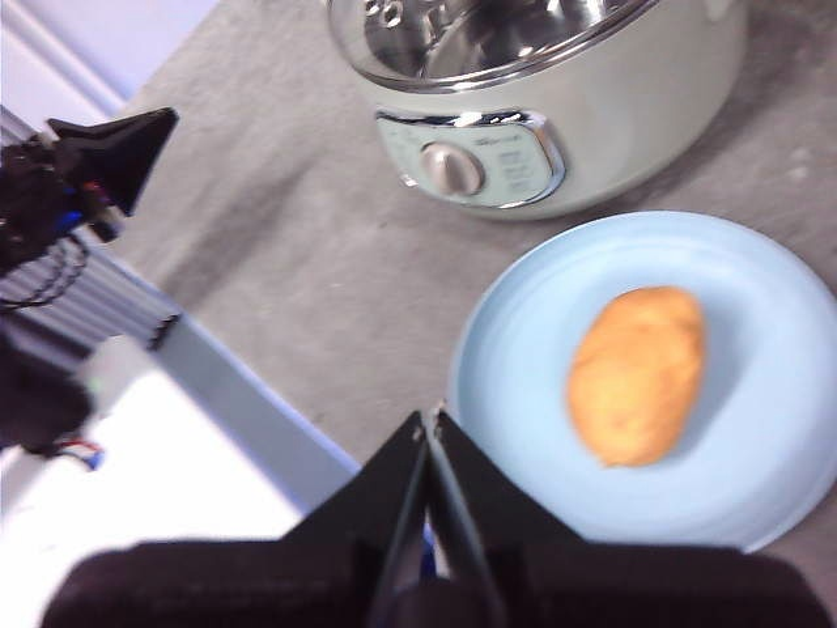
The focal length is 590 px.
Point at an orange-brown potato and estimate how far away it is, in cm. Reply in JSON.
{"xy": [640, 374], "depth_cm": 27.5}
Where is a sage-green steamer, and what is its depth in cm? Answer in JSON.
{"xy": [523, 117], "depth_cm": 30.9}
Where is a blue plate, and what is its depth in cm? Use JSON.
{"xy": [523, 342], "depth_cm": 36.5}
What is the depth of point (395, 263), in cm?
44.5
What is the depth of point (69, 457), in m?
0.475
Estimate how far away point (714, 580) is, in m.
0.055
